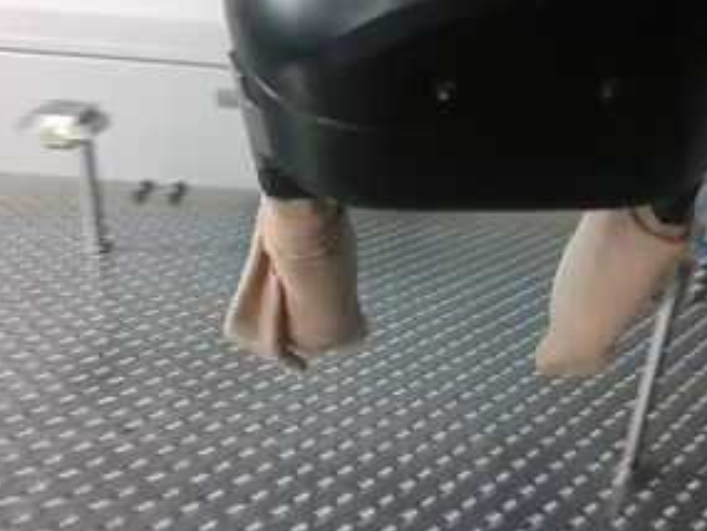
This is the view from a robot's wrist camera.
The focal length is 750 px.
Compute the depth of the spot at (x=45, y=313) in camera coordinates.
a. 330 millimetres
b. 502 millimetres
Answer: b.
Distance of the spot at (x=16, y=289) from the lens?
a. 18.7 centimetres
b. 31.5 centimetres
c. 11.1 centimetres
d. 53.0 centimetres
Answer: d.
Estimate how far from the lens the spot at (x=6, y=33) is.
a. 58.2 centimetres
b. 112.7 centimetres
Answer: b.
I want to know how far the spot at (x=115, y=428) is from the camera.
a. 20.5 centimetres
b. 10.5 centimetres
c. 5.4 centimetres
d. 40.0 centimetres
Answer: d.
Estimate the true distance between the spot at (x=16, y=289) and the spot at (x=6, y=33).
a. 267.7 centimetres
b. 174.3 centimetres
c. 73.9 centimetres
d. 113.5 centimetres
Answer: c.
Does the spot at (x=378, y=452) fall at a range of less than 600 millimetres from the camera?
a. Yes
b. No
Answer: a.
